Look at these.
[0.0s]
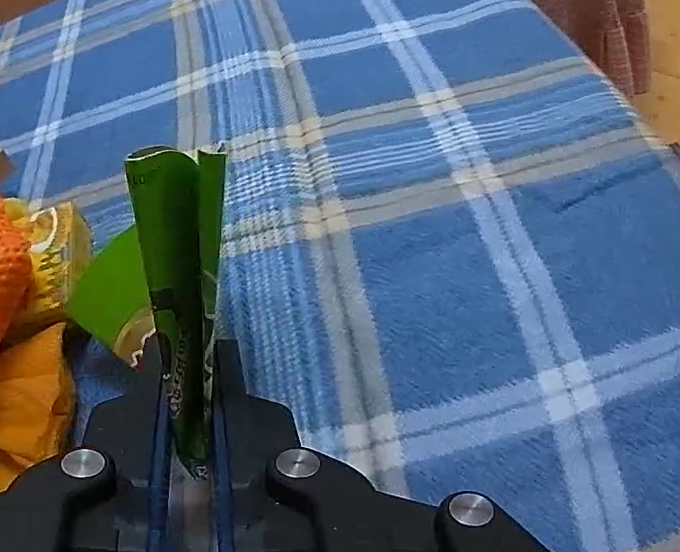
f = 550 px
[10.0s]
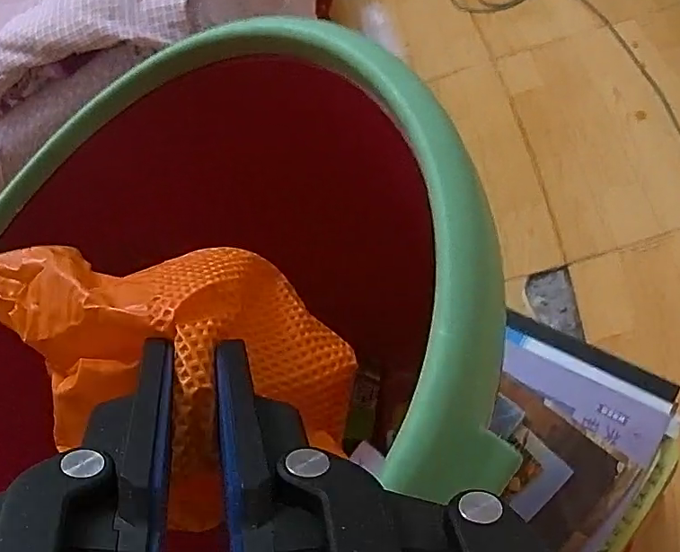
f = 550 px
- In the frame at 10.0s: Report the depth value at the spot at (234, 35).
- 199mm
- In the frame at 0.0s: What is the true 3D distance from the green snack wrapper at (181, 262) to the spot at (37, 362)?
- 65mm
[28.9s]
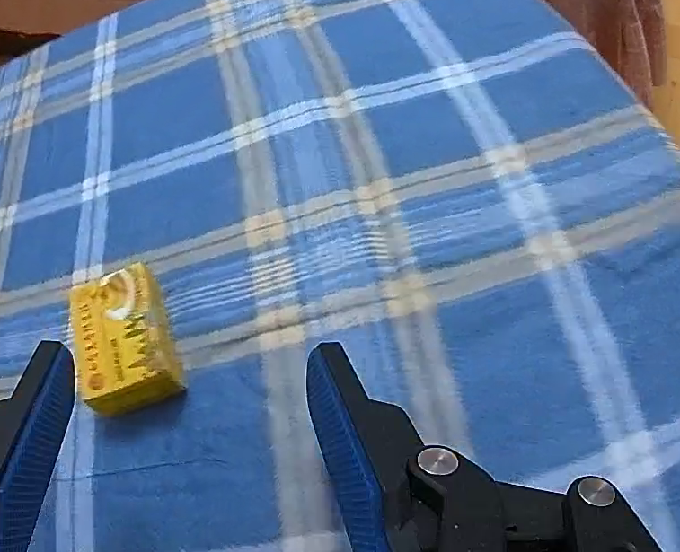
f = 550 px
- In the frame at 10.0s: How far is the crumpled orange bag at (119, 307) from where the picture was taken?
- 121mm
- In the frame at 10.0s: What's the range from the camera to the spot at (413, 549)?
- 73mm
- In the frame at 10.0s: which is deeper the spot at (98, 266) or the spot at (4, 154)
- The spot at (4, 154)
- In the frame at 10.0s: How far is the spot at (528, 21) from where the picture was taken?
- 1066mm
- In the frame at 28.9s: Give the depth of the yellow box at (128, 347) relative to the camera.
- 148mm
